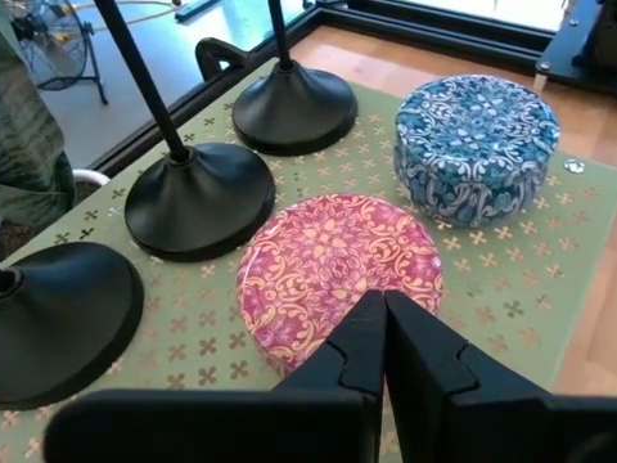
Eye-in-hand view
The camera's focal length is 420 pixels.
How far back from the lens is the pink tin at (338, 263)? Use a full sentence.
In this image, the depth of the pink tin at (338, 263) is roughly 12.4 cm.
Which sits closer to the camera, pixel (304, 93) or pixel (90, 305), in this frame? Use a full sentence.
In the comparison between pixel (304, 93) and pixel (90, 305), the closer to the camera is pixel (90, 305).
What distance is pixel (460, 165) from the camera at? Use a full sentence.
The depth of pixel (460, 165) is 14.4 cm.
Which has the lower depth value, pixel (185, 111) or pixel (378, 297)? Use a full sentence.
Measured from the camera, the closer of pixel (185, 111) and pixel (378, 297) is pixel (378, 297).
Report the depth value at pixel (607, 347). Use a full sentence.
The scene depth at pixel (607, 347) is 26.4 cm.
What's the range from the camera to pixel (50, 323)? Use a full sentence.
Seen from the camera, pixel (50, 323) lies at a depth of 15.3 cm.
